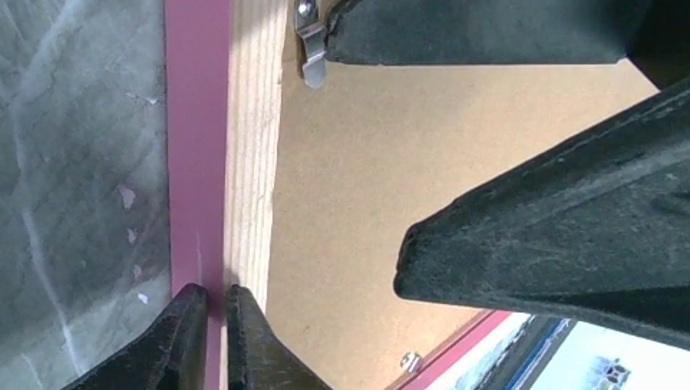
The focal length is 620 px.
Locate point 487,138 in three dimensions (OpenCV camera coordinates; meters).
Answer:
(0.052, -0.021, 0.246)

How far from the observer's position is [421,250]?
93 mm

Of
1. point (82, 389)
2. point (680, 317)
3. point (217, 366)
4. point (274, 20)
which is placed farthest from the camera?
point (217, 366)

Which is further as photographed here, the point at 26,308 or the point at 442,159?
the point at 442,159

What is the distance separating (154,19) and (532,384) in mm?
508

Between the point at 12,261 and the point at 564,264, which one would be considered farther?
the point at 12,261

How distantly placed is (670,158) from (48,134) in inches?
3.97

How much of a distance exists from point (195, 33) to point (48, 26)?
28 mm

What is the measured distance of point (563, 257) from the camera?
0.09 meters

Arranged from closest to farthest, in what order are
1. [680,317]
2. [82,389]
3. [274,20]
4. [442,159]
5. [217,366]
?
[82,389] < [680,317] < [274,20] < [217,366] < [442,159]

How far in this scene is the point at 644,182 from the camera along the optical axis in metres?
0.08

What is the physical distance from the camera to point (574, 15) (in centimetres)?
15.7

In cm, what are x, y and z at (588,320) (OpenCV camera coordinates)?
(3.7, 2.0, 10.2)

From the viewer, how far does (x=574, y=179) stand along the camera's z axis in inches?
3.34

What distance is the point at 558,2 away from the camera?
153 millimetres

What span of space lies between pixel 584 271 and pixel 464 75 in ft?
0.42

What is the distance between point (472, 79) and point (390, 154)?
1.71 inches

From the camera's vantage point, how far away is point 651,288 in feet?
0.33

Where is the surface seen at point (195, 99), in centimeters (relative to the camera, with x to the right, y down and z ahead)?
(-3.1, -2.0, 12.6)

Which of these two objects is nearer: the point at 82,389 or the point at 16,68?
the point at 82,389

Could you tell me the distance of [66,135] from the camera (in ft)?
0.38

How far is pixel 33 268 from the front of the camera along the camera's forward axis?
121 mm
